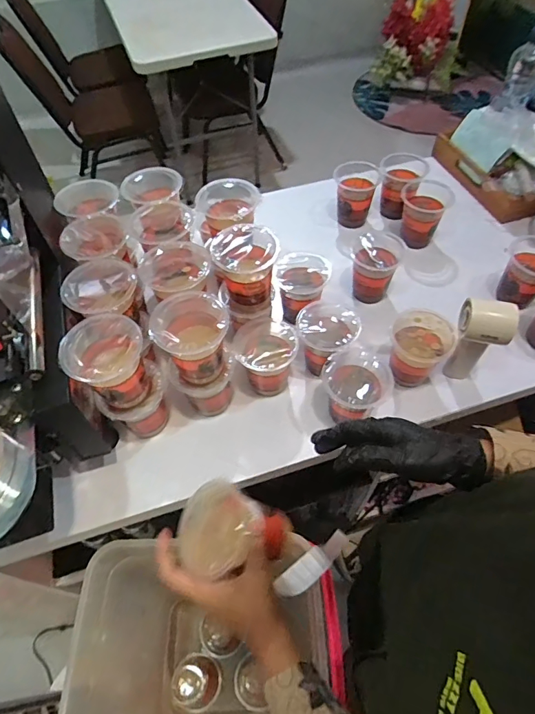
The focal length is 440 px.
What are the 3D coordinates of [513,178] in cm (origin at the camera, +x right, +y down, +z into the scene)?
(46.8, -33.9, 83.2)

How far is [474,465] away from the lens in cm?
43.8

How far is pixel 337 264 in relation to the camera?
840mm

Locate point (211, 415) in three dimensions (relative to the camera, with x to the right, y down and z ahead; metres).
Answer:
(-0.085, 0.089, 0.665)

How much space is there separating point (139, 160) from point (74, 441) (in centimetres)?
198.1

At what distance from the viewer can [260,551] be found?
425 mm

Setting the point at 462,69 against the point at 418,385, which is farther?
the point at 462,69

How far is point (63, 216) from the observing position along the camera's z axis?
63.6cm

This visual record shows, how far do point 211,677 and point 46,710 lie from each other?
29.6cm

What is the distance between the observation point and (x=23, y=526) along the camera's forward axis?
51.4 cm

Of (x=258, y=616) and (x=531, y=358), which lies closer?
(x=258, y=616)

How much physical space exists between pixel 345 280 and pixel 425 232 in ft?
0.548

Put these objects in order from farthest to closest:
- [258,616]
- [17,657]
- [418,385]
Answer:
1. [17,657]
2. [418,385]
3. [258,616]

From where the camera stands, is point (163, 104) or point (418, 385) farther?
point (163, 104)

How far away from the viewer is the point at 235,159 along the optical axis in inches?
91.22

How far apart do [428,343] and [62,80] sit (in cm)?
232.9

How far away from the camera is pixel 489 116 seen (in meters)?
0.863

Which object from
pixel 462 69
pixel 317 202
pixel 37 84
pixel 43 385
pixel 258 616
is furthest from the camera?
pixel 462 69

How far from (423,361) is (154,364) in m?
0.366

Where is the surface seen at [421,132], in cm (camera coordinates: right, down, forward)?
(85.6, -124.9, 243.6)

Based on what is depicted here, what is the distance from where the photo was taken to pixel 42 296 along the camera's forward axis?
0.523 m

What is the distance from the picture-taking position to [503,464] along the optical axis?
430mm

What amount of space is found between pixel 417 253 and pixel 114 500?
67.6 centimetres
